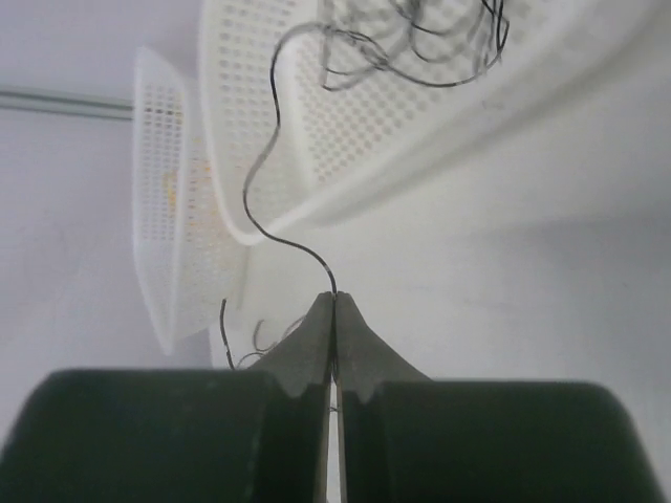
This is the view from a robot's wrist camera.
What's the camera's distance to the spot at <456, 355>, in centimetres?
26.9

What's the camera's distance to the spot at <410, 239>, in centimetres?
29.7

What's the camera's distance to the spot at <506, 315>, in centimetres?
23.7

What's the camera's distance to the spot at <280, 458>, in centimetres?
4.5

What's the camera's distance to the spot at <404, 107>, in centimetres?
28.7

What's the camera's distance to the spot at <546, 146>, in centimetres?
21.1

